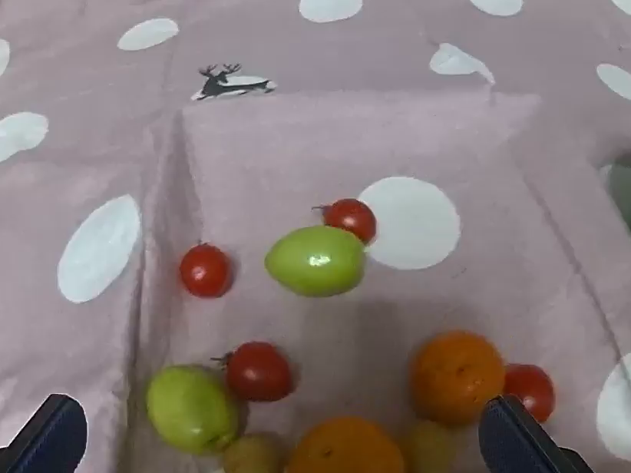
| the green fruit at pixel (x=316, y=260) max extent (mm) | 52 |
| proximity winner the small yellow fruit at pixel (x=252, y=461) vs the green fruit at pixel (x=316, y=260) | small yellow fruit |
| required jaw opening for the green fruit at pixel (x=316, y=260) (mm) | 37 |
